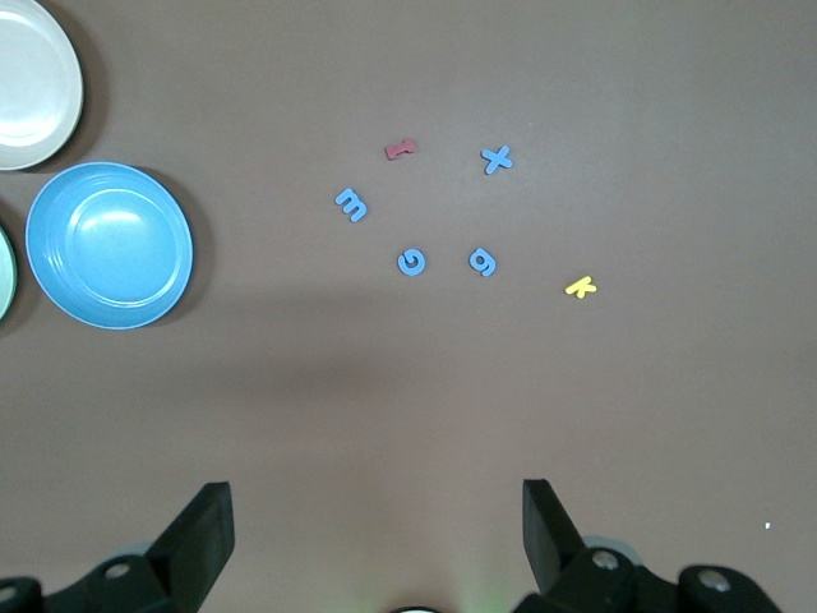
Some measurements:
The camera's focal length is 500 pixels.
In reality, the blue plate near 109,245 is 19.1cm wide.
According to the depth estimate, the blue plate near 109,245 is 59.4cm from the camera.
